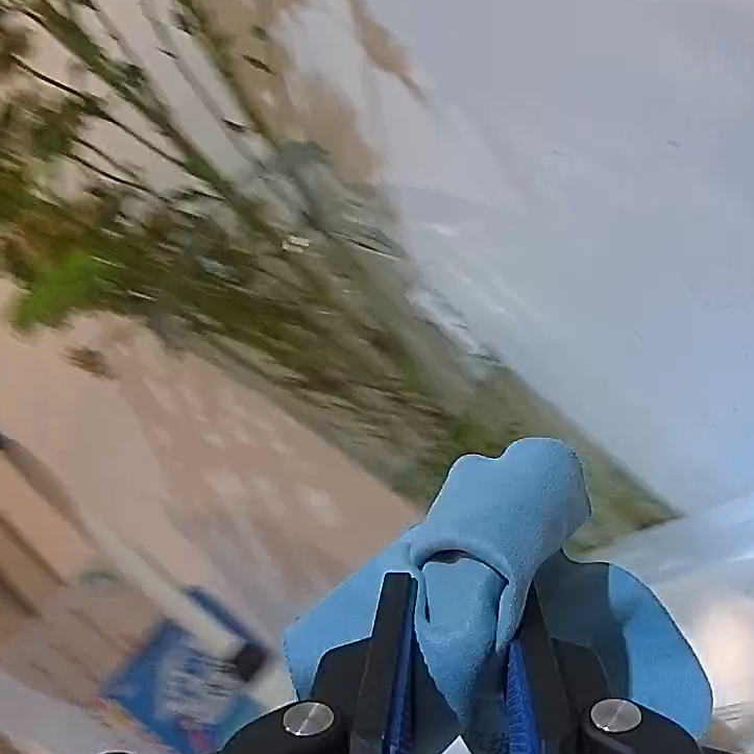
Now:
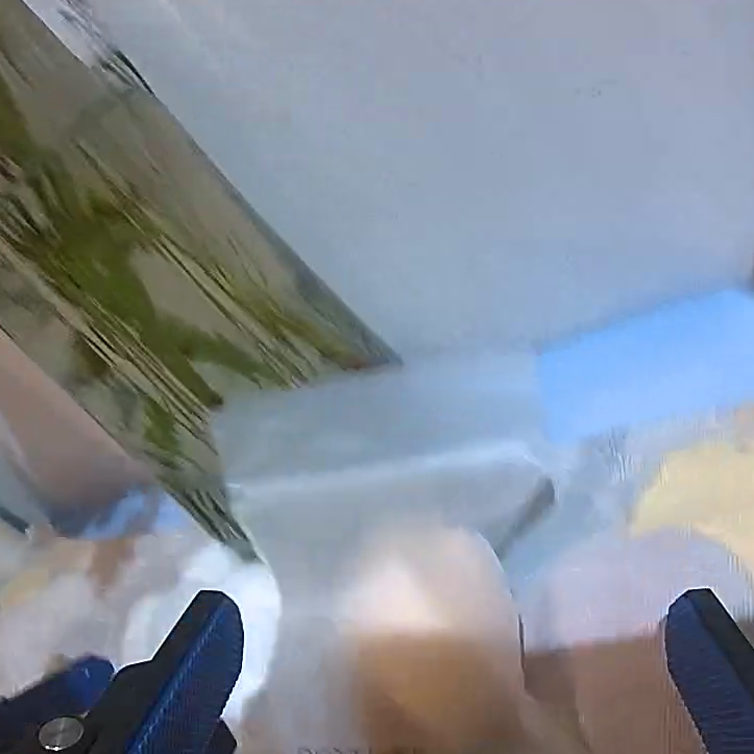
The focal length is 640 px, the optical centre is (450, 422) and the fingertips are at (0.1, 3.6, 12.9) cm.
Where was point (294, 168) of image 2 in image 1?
[598, 402]
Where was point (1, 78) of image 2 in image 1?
[421, 366]
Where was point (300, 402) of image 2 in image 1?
[643, 541]
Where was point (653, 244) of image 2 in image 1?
out of view
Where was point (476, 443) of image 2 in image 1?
[748, 549]
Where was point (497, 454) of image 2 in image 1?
out of view
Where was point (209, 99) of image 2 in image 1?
[539, 365]
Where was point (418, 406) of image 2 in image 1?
[710, 534]
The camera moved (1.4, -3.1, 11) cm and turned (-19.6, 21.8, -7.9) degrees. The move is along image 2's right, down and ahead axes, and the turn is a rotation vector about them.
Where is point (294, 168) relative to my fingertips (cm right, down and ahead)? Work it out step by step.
Same point in image 1: (598, 402)
Lens distortion: too large to triangulate
Depth ≈ 19.3 cm
Right of the camera ≈ -5.1 cm
Down from the camera ≈ -8.3 cm
From the fingertips = (right, down, depth) − fingertips = (-5.1, -8.3, 19.3) − (0.1, 3.6, 12.9) = (-5.2, -11.9, 6.4) cm
Between the fingers? no
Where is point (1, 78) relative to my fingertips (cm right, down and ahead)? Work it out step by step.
Same point in image 1: (421, 366)
Lens distortion: too large to triangulate
Depth ≈ 11.5 cm
Right of the camera ≈ -11.4 cm
Down from the camera ≈ -8.8 cm
From the fingertips = (right, down, depth) − fingertips = (-11.4, -8.8, 11.5) − (0.1, 3.6, 12.9) = (-11.5, -12.4, -1.4) cm
Between the fingers? no
